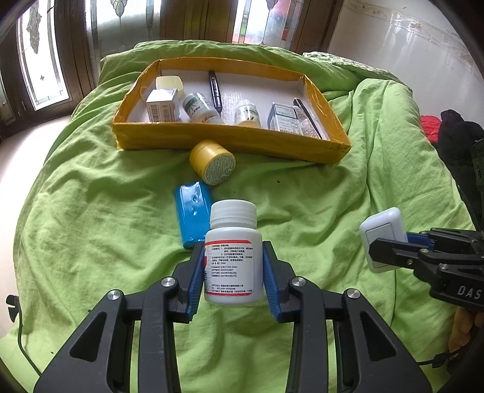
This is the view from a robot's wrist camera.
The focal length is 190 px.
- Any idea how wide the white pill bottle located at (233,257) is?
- About 1.3 inches.
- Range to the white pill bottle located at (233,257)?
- About 3.7 inches.
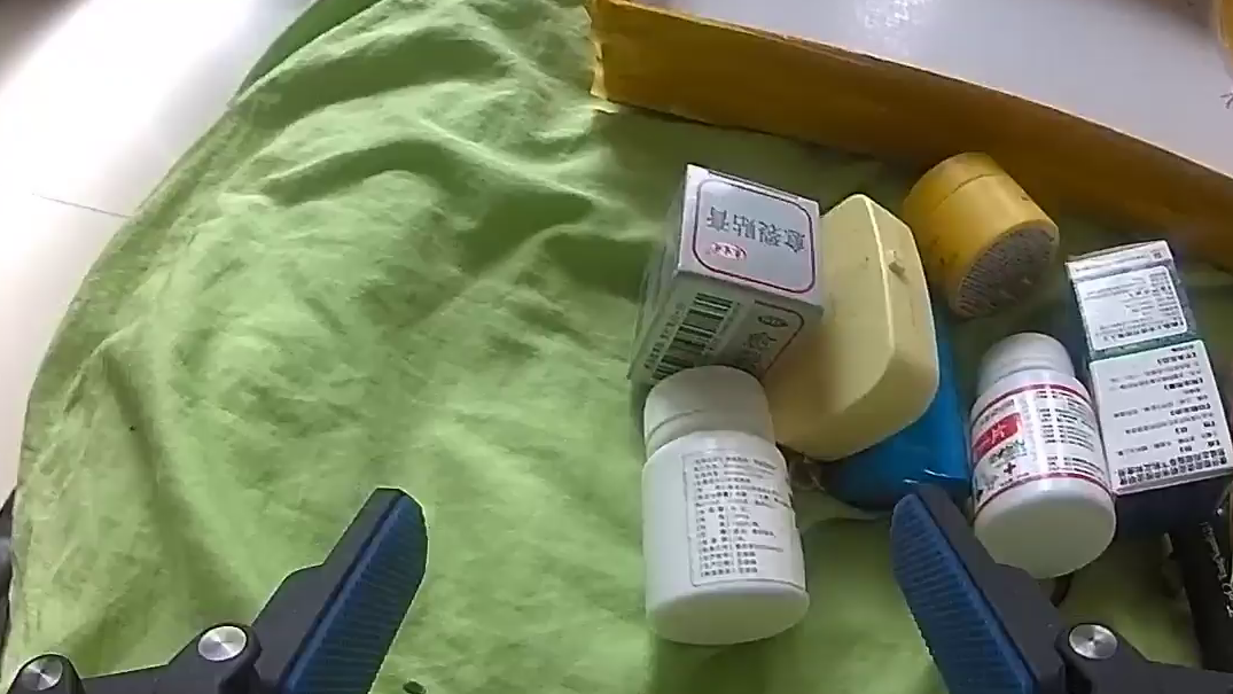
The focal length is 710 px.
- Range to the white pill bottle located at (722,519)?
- About 5.3 inches.
